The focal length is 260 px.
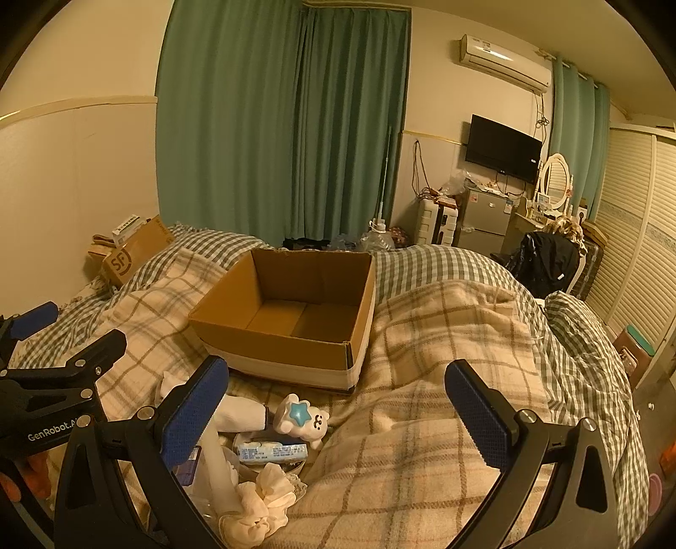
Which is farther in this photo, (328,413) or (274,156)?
(274,156)

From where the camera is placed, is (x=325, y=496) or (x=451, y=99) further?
(x=451, y=99)

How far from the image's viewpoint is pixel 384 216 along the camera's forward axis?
2.320m

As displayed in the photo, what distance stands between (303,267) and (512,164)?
230.5 centimetres

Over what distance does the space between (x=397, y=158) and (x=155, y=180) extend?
1911mm

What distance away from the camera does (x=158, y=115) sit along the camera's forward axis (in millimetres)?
668

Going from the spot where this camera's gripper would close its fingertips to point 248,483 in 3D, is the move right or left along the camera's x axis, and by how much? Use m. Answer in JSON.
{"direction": "left", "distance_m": 0.076}

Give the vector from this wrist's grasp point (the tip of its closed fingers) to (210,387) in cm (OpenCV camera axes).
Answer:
(-4.9, 0.3, -4.5)

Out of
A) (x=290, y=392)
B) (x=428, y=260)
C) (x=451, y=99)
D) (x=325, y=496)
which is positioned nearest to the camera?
(x=325, y=496)

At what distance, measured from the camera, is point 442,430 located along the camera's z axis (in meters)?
0.196

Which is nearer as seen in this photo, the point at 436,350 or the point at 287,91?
the point at 436,350

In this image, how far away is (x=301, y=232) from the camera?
2506 mm

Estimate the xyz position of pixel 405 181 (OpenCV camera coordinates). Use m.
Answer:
(0.601, -0.892, 2.114)

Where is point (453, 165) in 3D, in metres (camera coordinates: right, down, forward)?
(1.010, -1.019, 1.933)

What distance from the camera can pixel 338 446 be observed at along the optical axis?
23.7 centimetres

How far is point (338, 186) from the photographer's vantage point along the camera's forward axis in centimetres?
225.4

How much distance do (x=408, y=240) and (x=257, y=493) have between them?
2.119 m

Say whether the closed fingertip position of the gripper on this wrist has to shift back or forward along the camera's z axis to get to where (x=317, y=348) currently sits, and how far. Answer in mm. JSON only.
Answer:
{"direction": "forward", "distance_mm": 139}

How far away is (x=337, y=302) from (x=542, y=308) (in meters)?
0.543

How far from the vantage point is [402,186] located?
214.4 centimetres

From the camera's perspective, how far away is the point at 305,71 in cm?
173.3

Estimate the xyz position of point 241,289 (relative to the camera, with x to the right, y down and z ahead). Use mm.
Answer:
(-164, 11, 426)

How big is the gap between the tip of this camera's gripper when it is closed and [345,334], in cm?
28.3

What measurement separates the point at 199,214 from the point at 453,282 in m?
1.189

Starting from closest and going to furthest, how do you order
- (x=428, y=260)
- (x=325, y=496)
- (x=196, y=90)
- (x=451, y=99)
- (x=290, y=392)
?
(x=325, y=496), (x=290, y=392), (x=428, y=260), (x=196, y=90), (x=451, y=99)

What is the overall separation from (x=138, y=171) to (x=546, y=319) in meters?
1.292

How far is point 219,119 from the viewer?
3.382 ft
